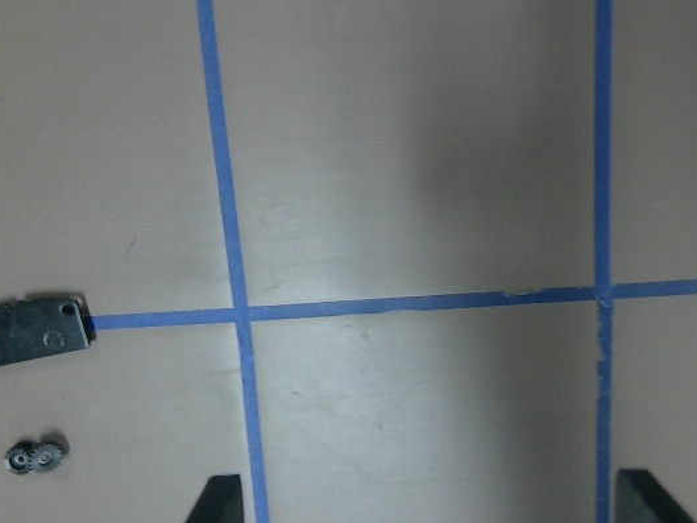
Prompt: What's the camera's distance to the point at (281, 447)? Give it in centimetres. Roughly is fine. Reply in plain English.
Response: The depth is 43 cm.

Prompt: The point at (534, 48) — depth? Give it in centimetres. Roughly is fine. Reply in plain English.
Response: I'd say 37 cm.

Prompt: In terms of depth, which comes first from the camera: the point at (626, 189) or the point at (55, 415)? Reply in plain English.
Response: Should be the point at (626, 189).

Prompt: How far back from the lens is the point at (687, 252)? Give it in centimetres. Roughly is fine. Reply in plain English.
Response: I'd say 38 cm.

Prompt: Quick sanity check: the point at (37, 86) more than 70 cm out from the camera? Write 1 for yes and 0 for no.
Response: 0

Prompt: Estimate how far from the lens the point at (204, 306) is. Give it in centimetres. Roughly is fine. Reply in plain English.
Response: Around 42 cm.

